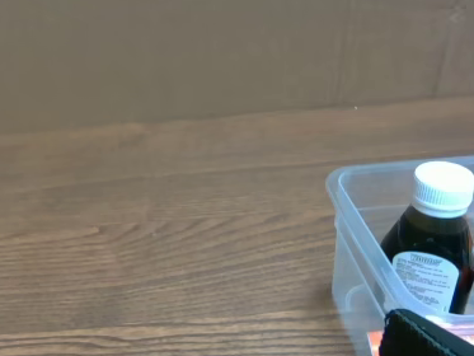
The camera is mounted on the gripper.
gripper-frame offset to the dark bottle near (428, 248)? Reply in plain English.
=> The hand-frame displacement from the fingertips to the dark bottle near (428, 248) is 5.5 in to the right, 2.6 in down and 4.8 in forward.
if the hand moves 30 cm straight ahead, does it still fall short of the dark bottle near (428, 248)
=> no
